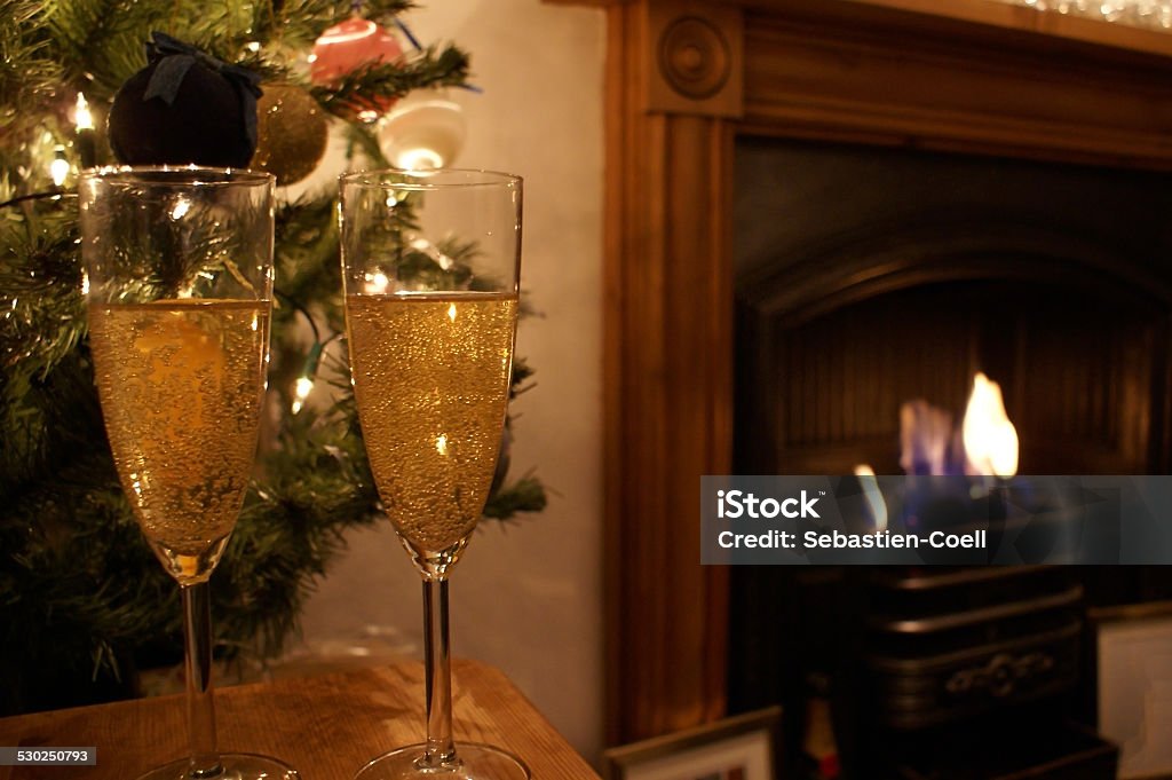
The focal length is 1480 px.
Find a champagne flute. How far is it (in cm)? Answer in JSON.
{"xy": [435, 394], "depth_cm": 57.2}
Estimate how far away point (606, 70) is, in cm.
131.8
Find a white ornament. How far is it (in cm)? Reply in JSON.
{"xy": [424, 131], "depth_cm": 108.2}
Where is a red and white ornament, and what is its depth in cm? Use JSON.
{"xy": [353, 52], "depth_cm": 89.4}
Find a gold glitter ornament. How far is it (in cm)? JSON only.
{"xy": [288, 133], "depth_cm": 73.3}
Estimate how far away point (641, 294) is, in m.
1.299
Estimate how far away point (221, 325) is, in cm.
55.3
